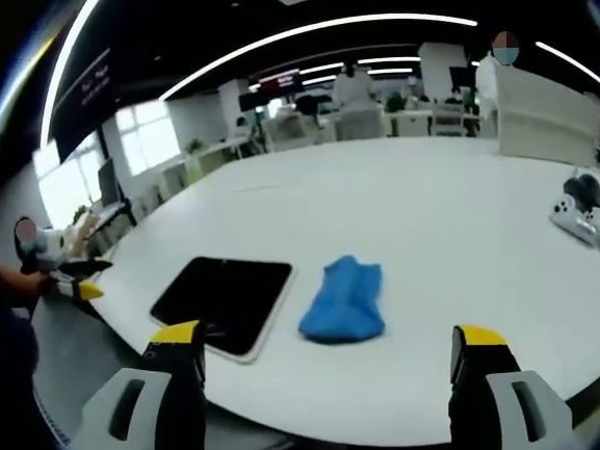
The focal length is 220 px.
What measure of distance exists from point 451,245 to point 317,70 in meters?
6.30

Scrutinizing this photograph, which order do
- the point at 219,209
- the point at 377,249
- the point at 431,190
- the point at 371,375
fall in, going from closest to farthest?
the point at 371,375 < the point at 377,249 < the point at 431,190 < the point at 219,209

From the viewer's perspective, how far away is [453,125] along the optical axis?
219.7cm

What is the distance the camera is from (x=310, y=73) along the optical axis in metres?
5.02

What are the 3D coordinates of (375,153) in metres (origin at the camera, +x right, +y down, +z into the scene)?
(0.291, -0.281, 0.788)

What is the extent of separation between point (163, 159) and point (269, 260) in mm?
5413

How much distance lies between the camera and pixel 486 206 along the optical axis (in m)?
0.33

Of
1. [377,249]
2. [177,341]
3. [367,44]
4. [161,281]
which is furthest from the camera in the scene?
[367,44]

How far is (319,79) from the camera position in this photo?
506.1cm

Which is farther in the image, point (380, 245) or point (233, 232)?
point (233, 232)

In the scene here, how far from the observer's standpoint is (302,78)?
2542mm

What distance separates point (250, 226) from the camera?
482 millimetres

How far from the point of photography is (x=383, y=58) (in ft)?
13.96

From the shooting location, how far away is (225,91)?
5.43 meters

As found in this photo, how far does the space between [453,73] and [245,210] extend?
162.12 inches

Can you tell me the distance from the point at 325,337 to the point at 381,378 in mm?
76

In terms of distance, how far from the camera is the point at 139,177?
3.80m

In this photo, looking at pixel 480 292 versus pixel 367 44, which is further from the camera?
pixel 367 44

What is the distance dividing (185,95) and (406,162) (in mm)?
6343

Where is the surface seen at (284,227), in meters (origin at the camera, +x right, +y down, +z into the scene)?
(-0.031, 0.004, 0.441)

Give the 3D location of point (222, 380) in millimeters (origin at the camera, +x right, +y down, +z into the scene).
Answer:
(-89, 167, 183)

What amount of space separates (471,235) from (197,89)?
6912 millimetres

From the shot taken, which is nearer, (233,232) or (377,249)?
(377,249)
